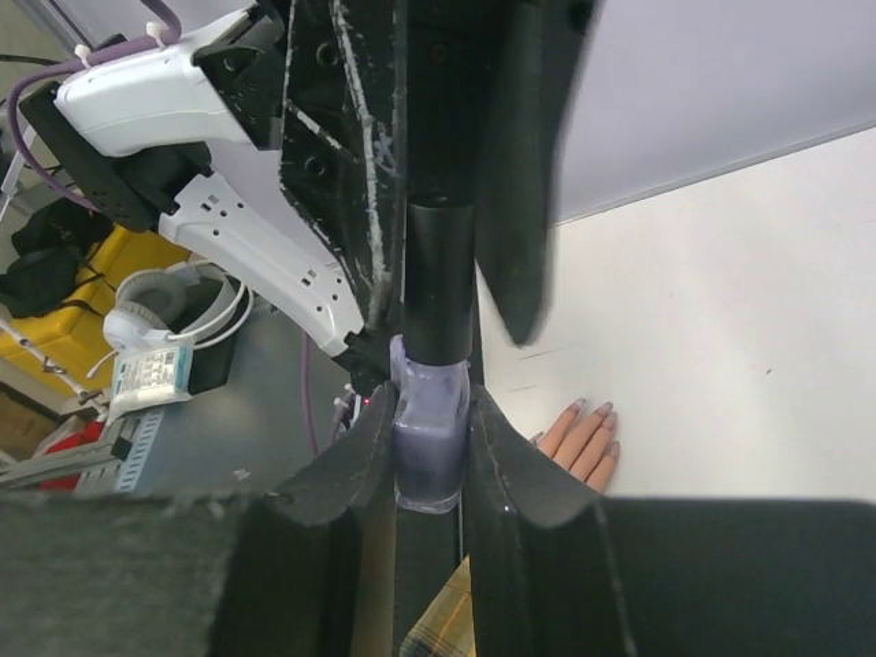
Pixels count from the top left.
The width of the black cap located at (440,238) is 1.4 cm.
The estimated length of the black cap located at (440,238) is 3.5 cm.
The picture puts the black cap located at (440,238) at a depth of 10.3 cm.
